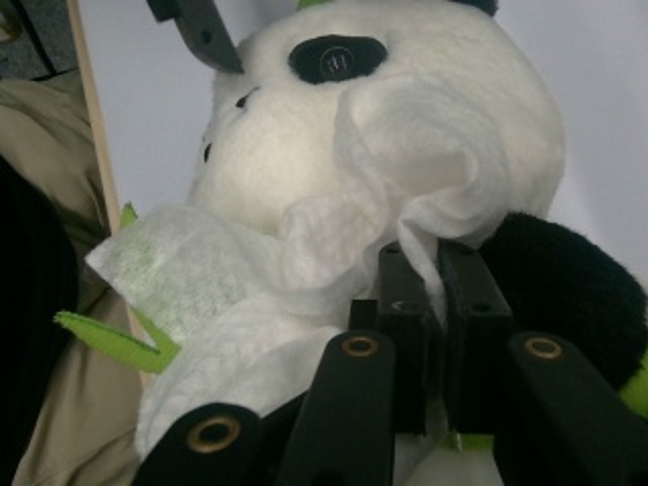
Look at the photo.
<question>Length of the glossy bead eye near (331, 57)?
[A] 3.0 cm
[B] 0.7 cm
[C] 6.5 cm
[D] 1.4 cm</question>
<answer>[A]</answer>
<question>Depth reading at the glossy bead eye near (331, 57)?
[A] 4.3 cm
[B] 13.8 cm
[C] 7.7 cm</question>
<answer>[B]</answer>
